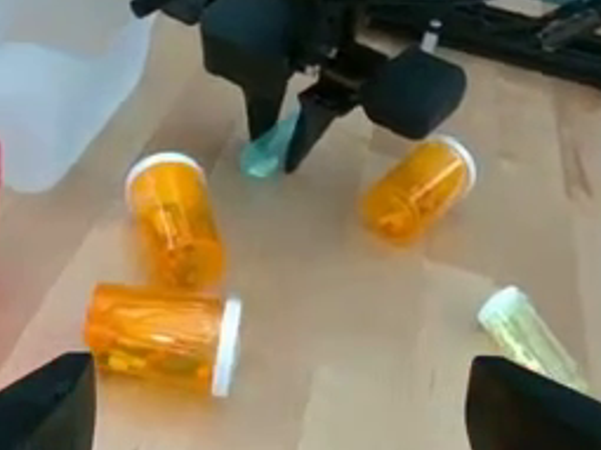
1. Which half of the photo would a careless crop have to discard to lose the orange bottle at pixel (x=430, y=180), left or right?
right
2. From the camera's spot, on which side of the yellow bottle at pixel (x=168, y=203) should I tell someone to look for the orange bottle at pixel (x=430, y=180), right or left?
right
